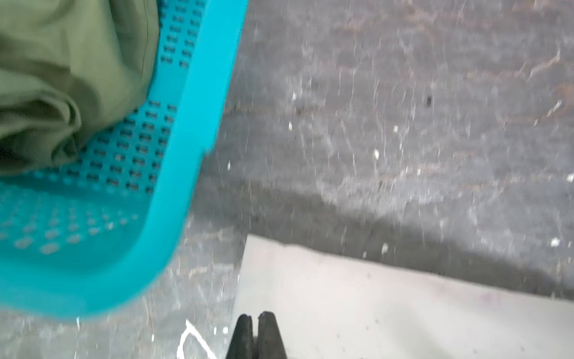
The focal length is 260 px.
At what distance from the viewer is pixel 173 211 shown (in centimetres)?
8.6

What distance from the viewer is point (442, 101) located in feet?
0.793

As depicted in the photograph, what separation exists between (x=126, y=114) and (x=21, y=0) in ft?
0.314

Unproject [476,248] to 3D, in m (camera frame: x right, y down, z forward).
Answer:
(0.145, 0.051, 0.219)

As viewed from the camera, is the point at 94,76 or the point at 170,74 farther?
the point at 170,74

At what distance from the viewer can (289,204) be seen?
0.202 meters

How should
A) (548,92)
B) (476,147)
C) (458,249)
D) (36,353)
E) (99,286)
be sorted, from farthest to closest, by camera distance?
1. (548,92)
2. (476,147)
3. (458,249)
4. (36,353)
5. (99,286)

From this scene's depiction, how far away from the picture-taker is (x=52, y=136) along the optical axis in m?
0.140

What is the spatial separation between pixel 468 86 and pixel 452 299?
0.169 meters

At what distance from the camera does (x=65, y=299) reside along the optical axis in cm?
7.4

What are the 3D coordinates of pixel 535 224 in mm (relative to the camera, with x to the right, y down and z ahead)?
(197, 35, 231)

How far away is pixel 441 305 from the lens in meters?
0.199

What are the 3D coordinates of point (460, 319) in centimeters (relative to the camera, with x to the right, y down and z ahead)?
(12.2, 9.5, 19.7)

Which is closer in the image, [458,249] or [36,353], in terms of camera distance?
[36,353]

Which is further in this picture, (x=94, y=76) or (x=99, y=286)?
(x=94, y=76)

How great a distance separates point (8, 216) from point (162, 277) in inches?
3.74

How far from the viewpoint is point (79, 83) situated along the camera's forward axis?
16.7 centimetres

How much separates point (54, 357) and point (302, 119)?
9.62 inches

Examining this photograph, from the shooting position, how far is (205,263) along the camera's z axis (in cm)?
18.3

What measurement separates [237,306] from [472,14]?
1.044ft

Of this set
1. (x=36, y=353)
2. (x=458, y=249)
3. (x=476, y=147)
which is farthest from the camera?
(x=476, y=147)

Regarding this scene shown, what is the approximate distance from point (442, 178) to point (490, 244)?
6.0cm

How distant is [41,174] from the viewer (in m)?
0.169
